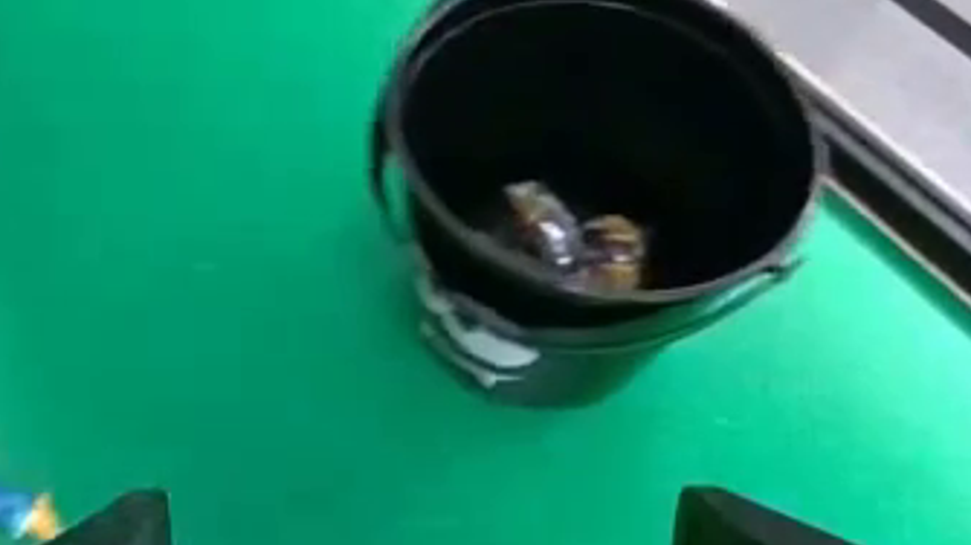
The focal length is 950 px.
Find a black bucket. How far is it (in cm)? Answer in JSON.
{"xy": [601, 134], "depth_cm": 39.8}
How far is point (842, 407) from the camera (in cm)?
40.0
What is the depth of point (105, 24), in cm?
49.0
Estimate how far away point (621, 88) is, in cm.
37.7
